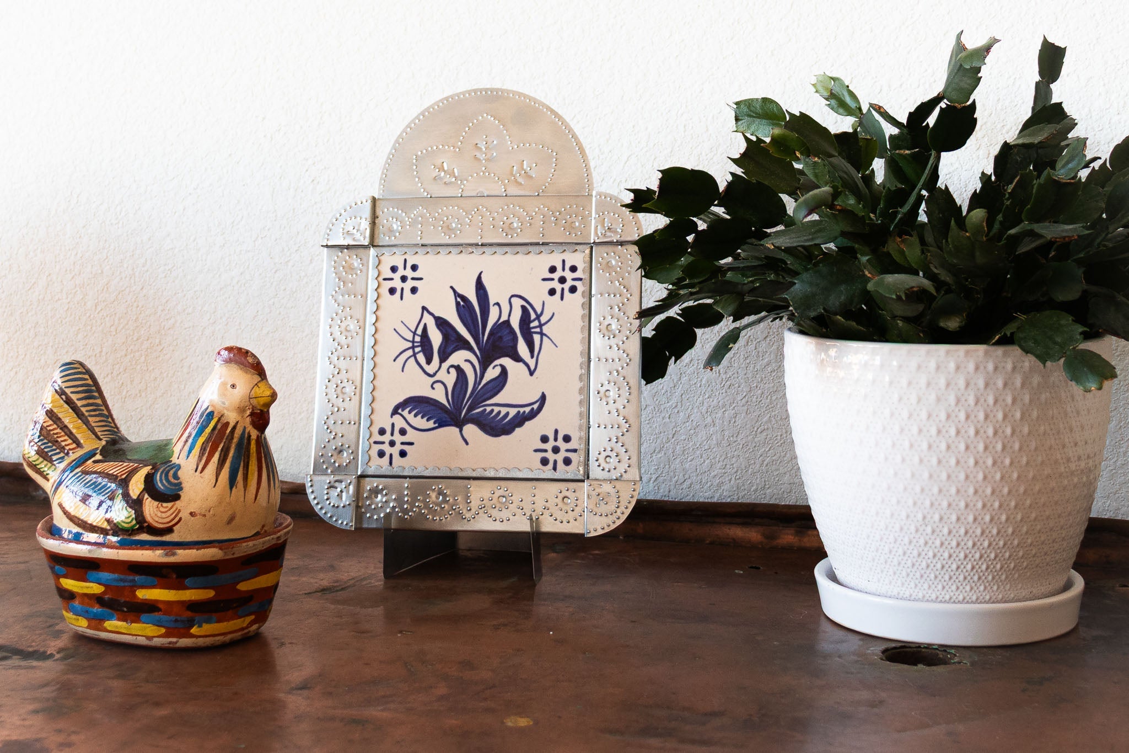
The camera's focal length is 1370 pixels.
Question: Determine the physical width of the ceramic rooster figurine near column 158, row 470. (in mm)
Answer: roughly 130 millimeters

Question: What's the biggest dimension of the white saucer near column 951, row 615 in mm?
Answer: roughly 137 millimeters

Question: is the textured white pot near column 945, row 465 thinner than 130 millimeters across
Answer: no

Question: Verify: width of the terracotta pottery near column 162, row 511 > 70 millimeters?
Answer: yes

